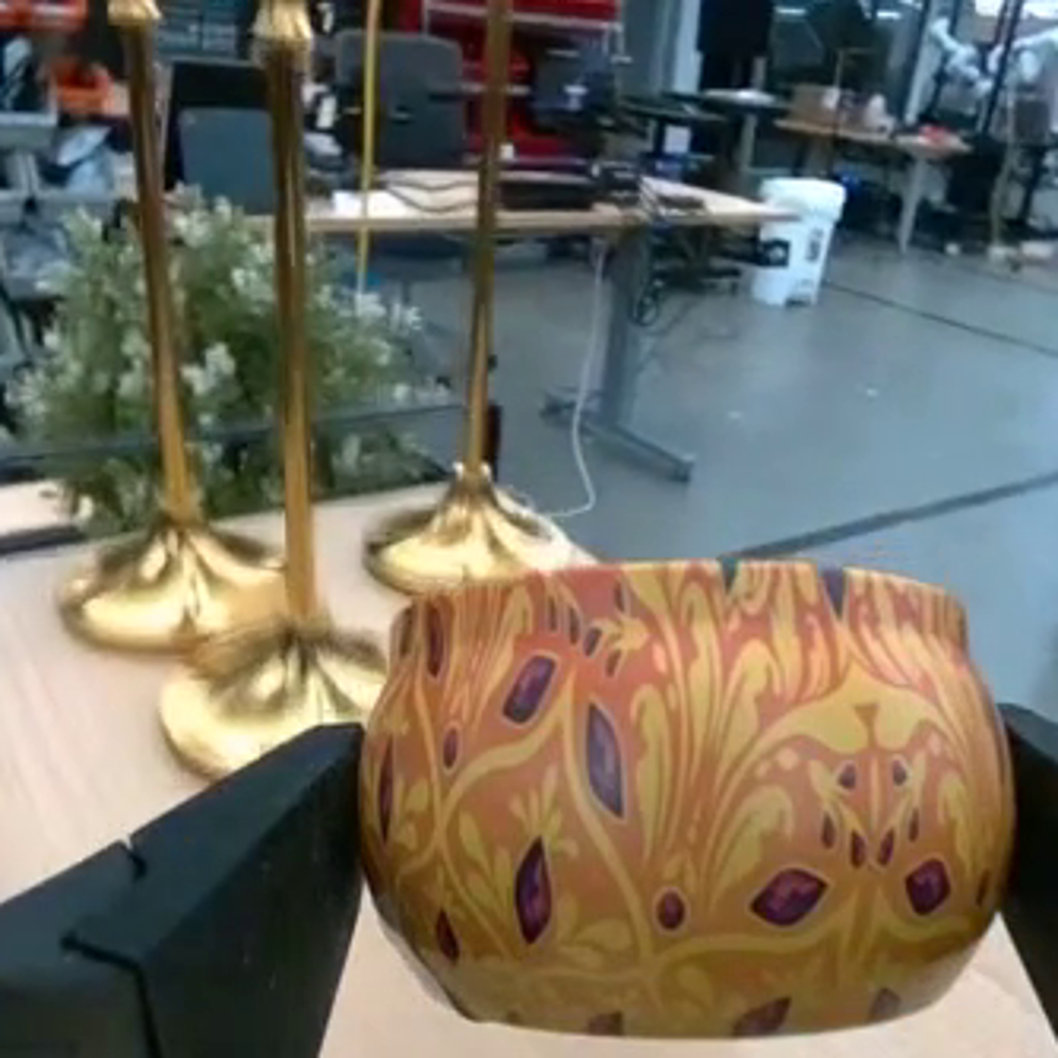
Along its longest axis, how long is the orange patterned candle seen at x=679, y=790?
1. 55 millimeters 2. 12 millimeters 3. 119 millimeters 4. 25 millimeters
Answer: 1
